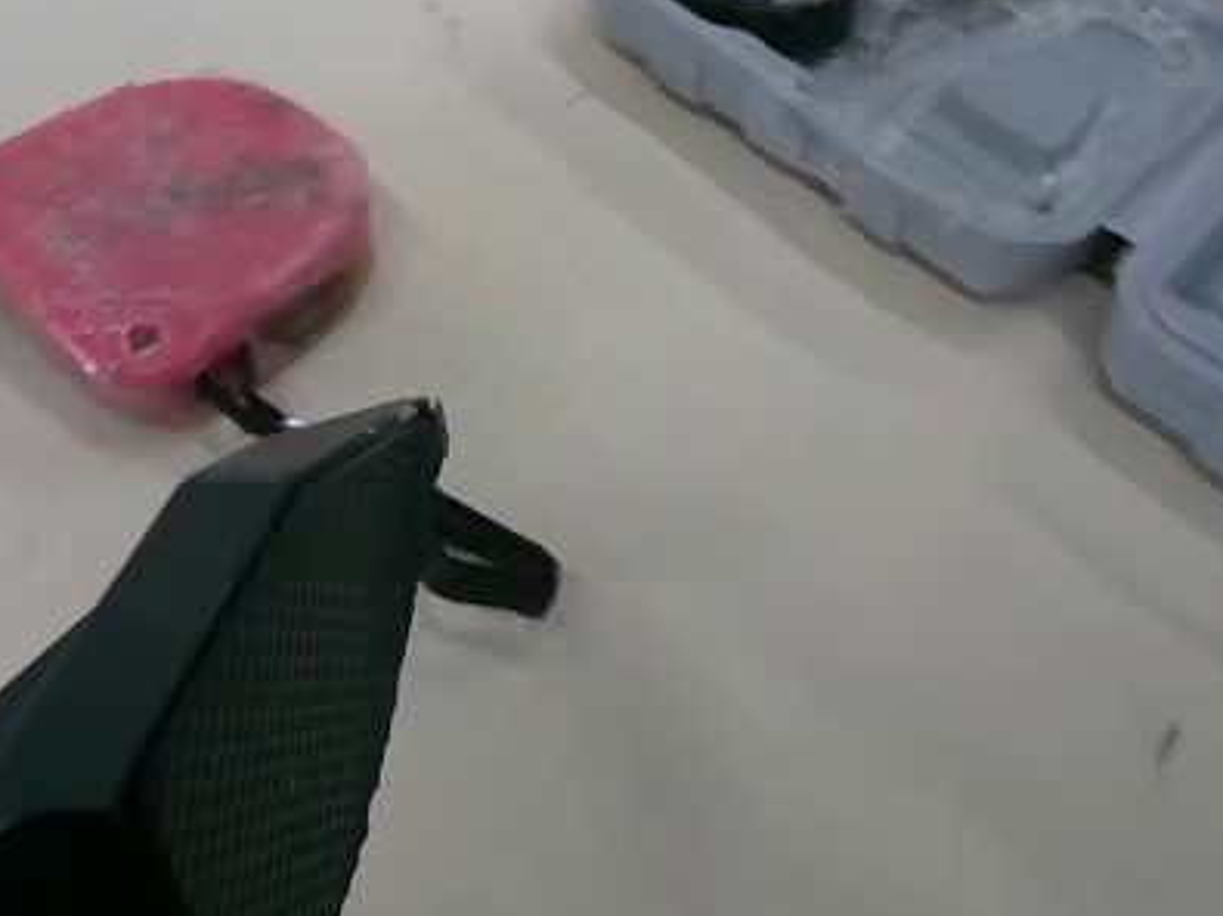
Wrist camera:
Side to side, the width of the scuffed pink plastic tape measure at 131,227 is about 6 cm.
